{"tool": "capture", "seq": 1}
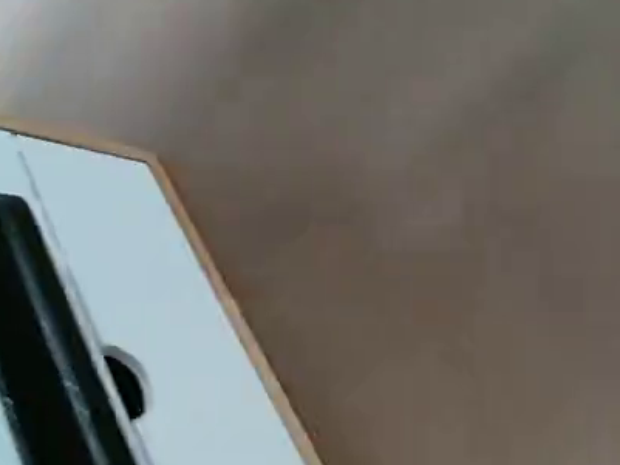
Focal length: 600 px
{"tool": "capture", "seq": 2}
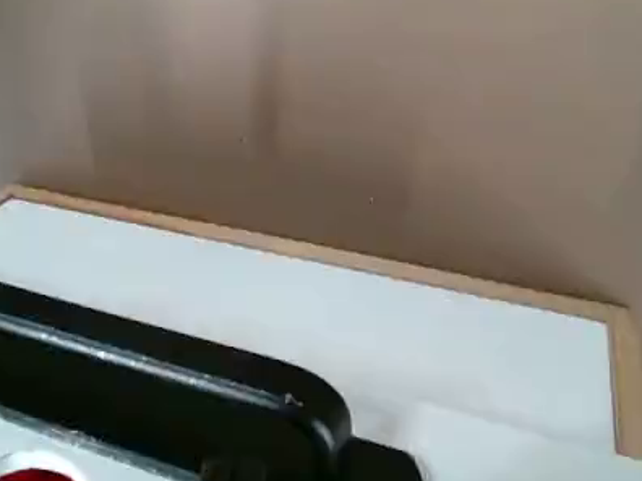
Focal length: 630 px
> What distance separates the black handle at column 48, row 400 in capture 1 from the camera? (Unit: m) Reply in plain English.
Roughly 0.207m from the viewpoint.
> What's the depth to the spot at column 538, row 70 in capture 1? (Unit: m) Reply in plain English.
Depth: 0.289m.
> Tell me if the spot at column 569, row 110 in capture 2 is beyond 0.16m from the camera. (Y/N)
Y
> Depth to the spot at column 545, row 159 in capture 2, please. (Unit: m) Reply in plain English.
0.266m or so.
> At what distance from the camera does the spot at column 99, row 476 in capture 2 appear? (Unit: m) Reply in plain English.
Somewhere near 0.163m.
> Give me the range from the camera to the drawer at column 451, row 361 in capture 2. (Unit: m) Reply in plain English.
The depth is 0.252m.
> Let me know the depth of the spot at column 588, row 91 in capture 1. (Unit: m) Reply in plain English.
0.276m or so.
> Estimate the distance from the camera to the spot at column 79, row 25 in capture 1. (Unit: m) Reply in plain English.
Depth: 0.497m.
